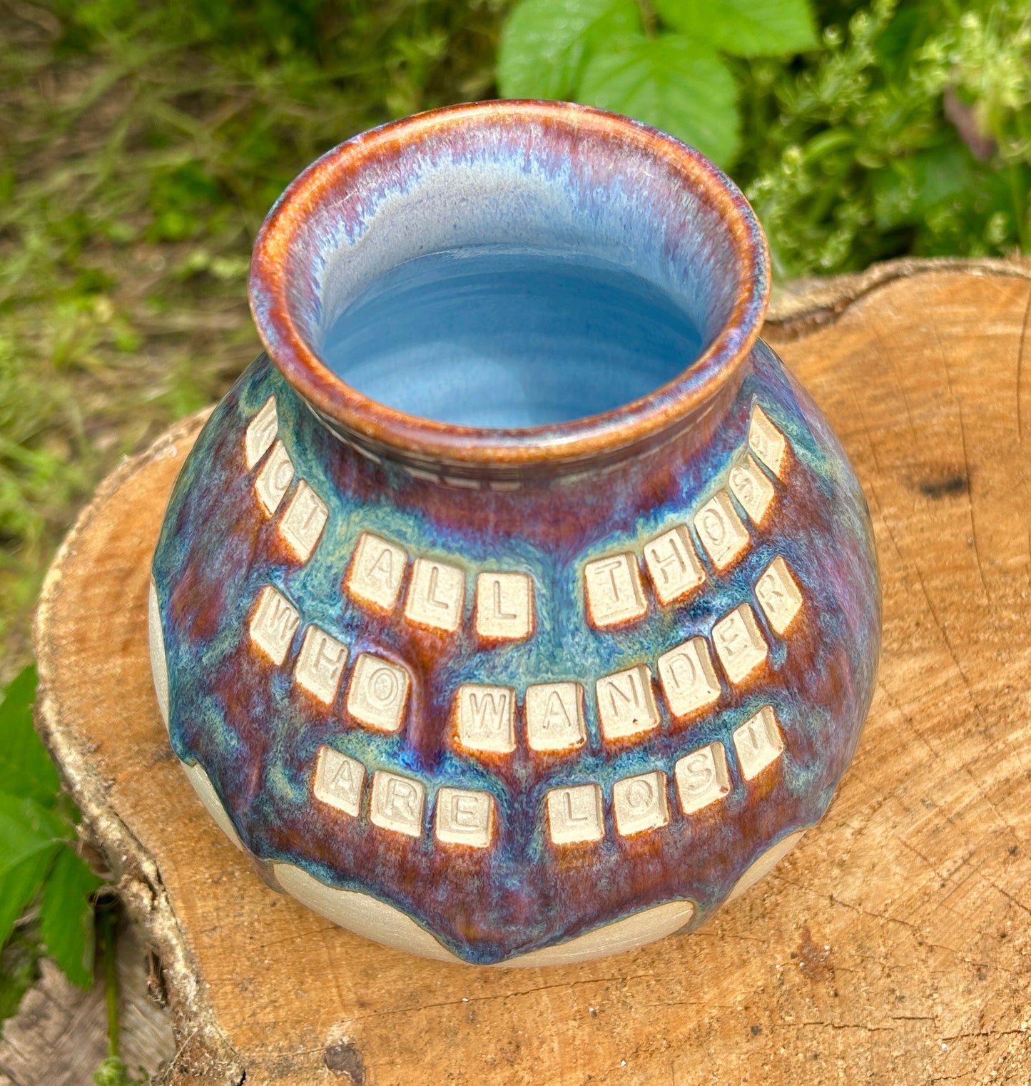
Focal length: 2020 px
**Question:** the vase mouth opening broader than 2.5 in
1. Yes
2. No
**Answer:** 1.

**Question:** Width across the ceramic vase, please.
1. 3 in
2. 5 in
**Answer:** 2.

